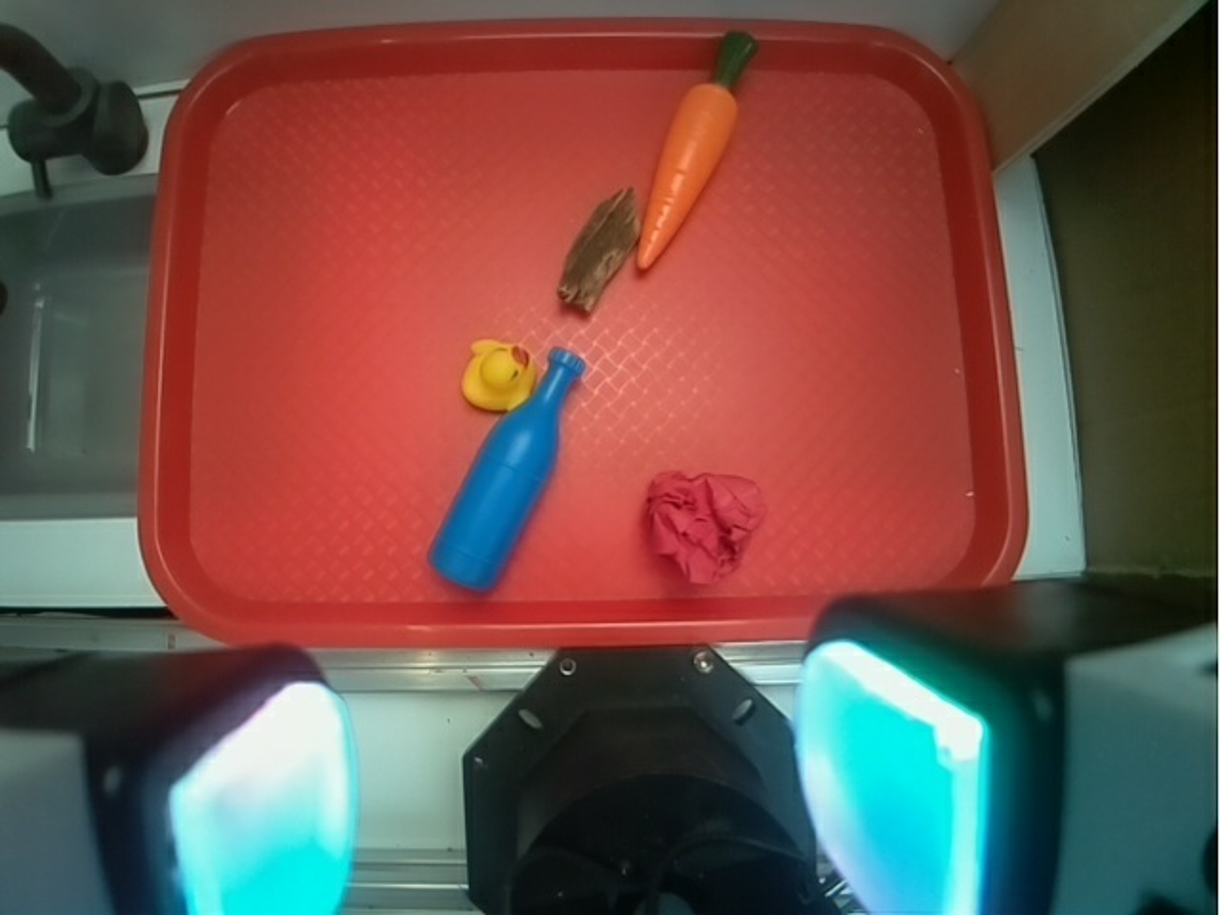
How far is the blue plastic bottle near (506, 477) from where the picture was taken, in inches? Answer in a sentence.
The distance between the lens and the blue plastic bottle near (506, 477) is 10.5 inches.

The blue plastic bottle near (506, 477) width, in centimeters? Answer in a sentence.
Edge to edge, the blue plastic bottle near (506, 477) spans 3.1 centimeters.

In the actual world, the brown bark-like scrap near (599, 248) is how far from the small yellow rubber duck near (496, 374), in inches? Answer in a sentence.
The estimated distance from the small yellow rubber duck near (496, 374) to the brown bark-like scrap near (599, 248) is 3.0 inches.

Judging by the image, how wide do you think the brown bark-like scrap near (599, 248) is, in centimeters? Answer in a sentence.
A gripper closing on the brown bark-like scrap near (599, 248) needs an opening of about 2.5 centimeters.

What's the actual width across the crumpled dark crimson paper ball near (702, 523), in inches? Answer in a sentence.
The physical width of the crumpled dark crimson paper ball near (702, 523) comes out to 1.6 inches.

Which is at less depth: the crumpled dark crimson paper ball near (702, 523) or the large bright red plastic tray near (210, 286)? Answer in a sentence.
Between the crumpled dark crimson paper ball near (702, 523) and the large bright red plastic tray near (210, 286), the lens is nearest to the crumpled dark crimson paper ball.

